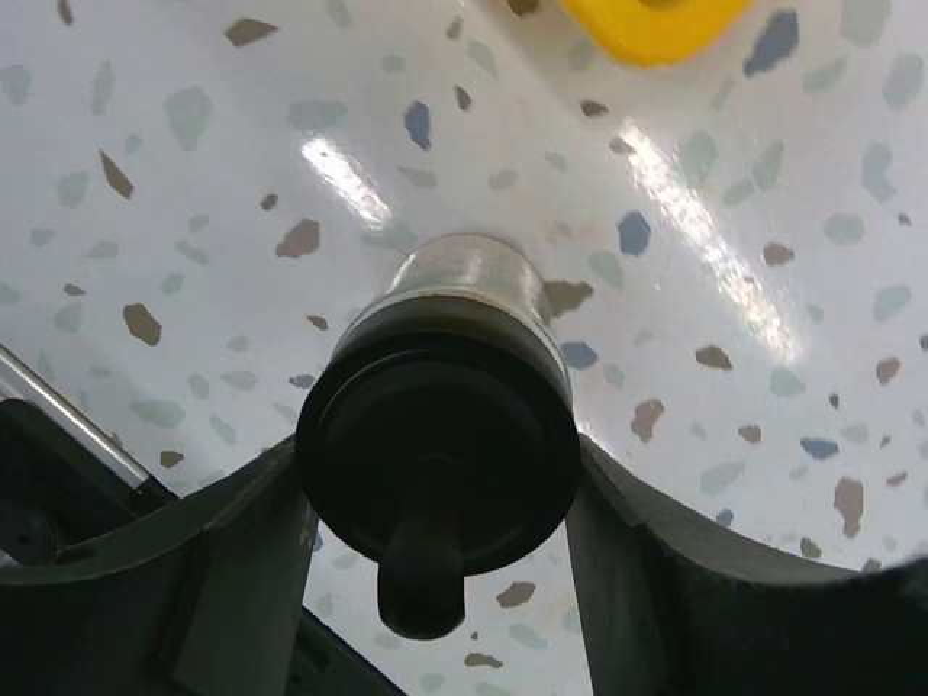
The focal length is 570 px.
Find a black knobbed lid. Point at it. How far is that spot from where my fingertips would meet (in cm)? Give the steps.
Where the fingertips would meet: at (441, 446), depth ≈ 14.8 cm
Black knobbed lid: at (440, 445), depth ≈ 11.3 cm
Ahead = object depth − fingertip depth = 11.3 − 14.8 = -3.5 cm
Right of the fingertips ≈ 0.2 cm
Down from the fingertips ≈ -0.6 cm
Straight-line distance = √(ahead² + right² + down²) = √((-3.5)² + 0.2² + (-0.6)²) = 3.6 cm
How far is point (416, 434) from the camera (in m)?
0.113
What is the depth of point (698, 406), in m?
0.230
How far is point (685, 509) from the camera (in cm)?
9.3
